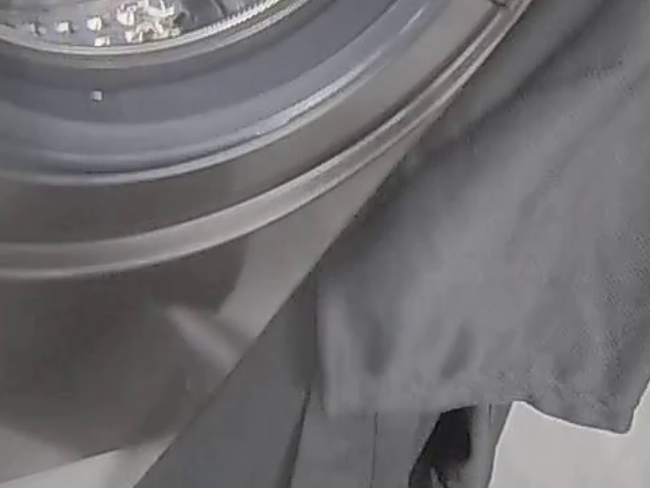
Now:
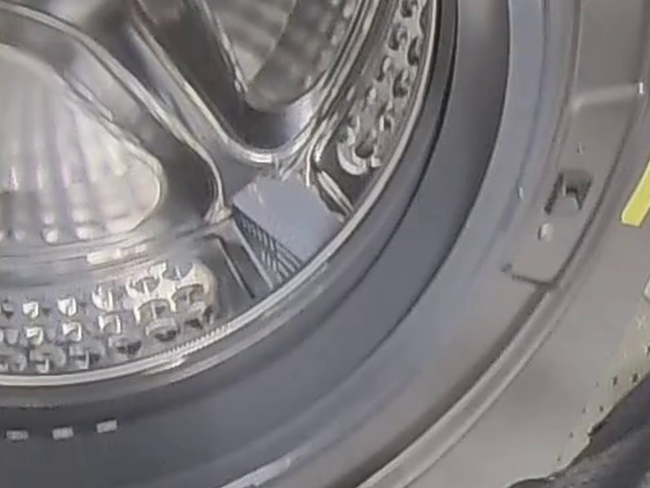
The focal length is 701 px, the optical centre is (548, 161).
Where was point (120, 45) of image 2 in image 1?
out of view
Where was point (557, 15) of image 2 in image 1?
out of view
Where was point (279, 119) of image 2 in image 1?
out of view
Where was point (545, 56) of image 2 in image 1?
out of view
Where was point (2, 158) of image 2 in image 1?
out of view
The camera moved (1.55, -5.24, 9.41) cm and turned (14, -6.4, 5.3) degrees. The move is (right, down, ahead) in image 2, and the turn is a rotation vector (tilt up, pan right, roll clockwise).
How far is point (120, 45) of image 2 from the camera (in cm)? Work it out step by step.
Same point in image 1: out of view, so can't triangulate
Estimated depth ≈ 42.5 cm
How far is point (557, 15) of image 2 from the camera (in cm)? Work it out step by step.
Same point in image 1: out of view, so can't triangulate
Estimated depth ≈ 26.6 cm
